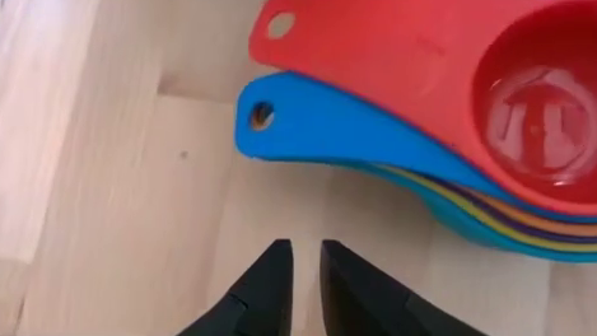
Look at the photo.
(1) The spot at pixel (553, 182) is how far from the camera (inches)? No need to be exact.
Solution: 5 in
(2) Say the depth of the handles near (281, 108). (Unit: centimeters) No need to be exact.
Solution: 13 cm
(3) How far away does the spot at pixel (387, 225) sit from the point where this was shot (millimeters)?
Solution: 181 mm
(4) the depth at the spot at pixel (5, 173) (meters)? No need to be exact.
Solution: 0.21 m
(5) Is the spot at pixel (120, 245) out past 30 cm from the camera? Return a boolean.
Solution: false
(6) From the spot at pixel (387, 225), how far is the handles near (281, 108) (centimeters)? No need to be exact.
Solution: 8 cm
